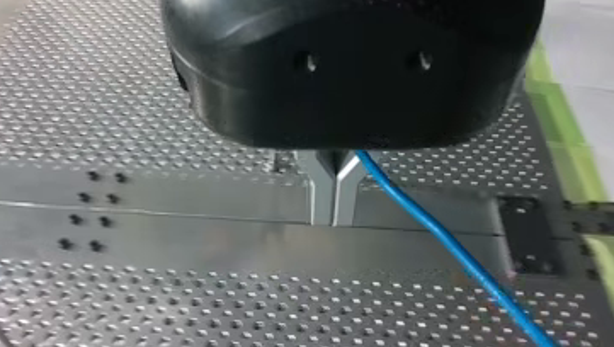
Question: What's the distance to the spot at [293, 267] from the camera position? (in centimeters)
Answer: 50.9

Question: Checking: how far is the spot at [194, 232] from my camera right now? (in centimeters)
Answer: 52.9

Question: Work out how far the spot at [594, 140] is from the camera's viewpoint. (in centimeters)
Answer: 66.0

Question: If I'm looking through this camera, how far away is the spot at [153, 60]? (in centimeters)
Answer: 71.2

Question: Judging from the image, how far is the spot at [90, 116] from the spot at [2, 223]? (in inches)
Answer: 6.7

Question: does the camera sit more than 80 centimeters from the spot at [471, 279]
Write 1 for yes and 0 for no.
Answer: 0

